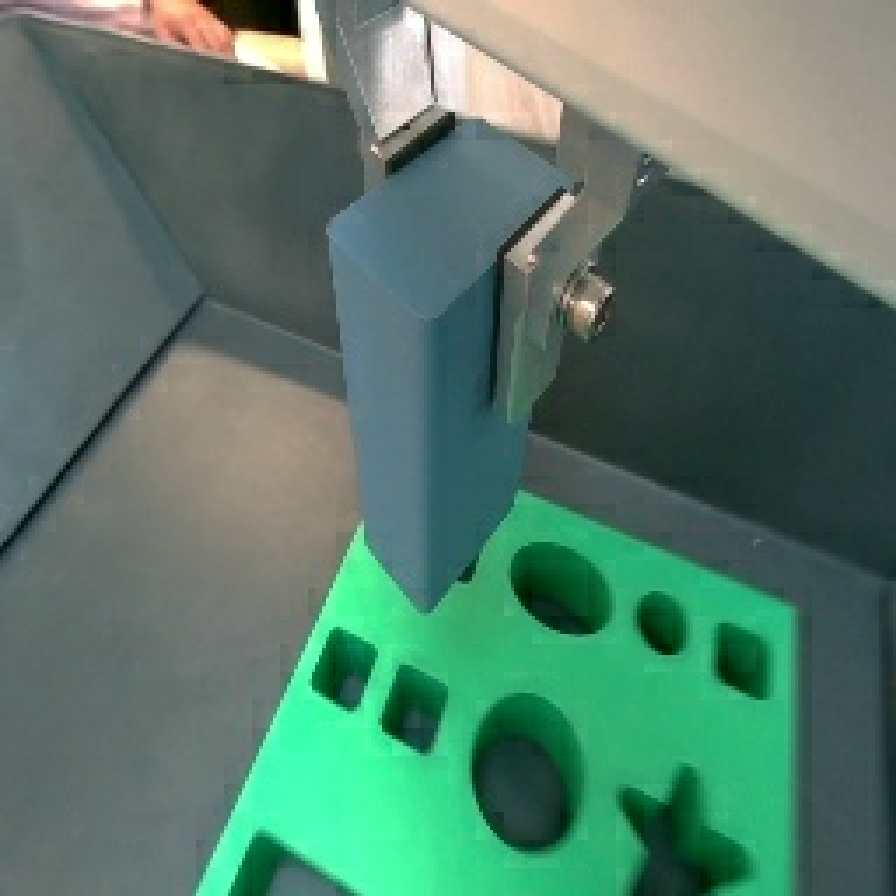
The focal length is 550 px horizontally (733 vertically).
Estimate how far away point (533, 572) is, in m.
0.316
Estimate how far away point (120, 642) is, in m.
0.330
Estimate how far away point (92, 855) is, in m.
0.277
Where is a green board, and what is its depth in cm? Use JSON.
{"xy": [652, 694], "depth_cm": 26.1}
